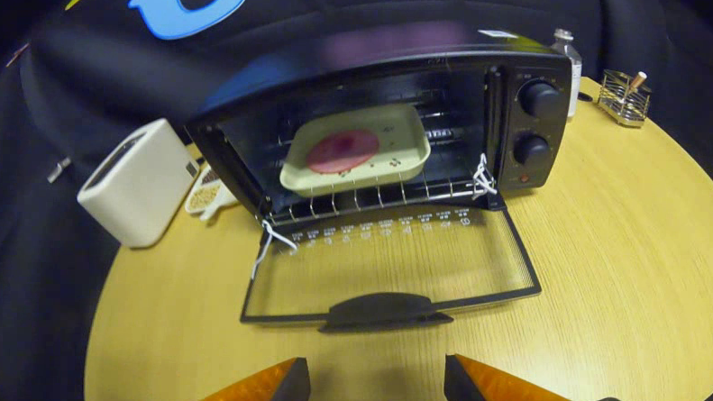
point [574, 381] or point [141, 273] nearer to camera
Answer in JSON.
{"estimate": "point [574, 381]"}

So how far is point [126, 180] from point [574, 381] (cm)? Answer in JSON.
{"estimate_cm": 63.7}

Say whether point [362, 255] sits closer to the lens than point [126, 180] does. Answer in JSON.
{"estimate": true}

